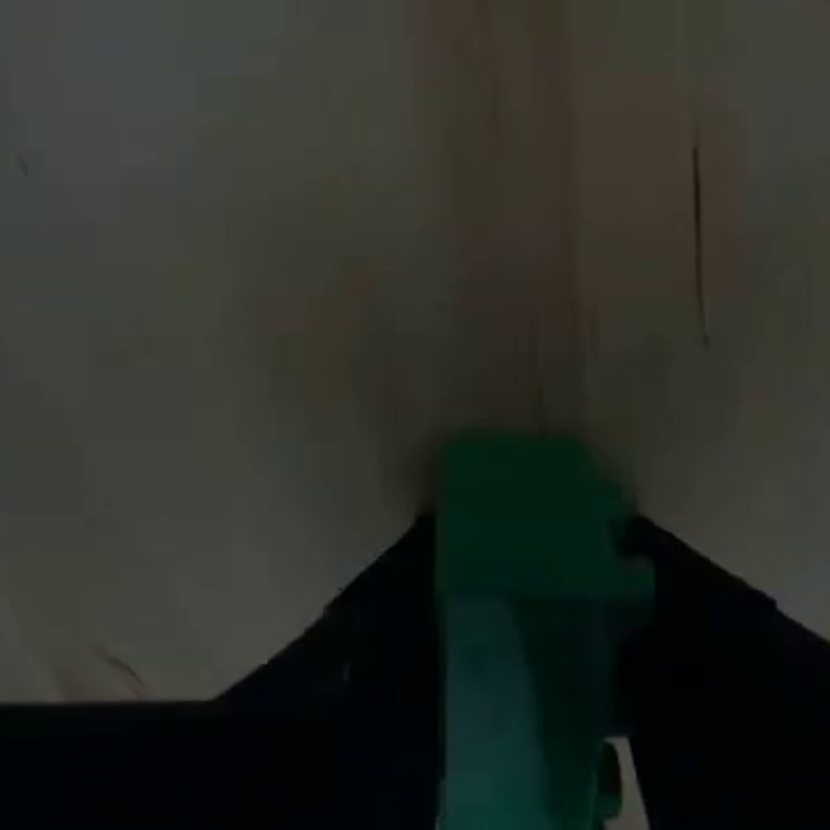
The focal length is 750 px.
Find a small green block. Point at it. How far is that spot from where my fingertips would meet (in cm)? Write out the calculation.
Where the fingertips would meet: at (532, 546), depth: about 10.9 cm
Small green block: at (519, 554), depth: about 8.1 cm
Ahead = object depth - fingertip depth = 8.1 - 10.9 = -2.8 cm
Right of the fingertips: about -0.4 cm
Down from the fingertips: about -0.4 cm
Distance = sqrt(ahead^2 + right^2 + down^2) = sqrt((-2.8)^2 + (-0.4)^2 + (-0.4)^2) = 2.9 cm
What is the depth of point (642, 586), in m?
0.080
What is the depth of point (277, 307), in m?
0.090
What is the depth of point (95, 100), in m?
0.080
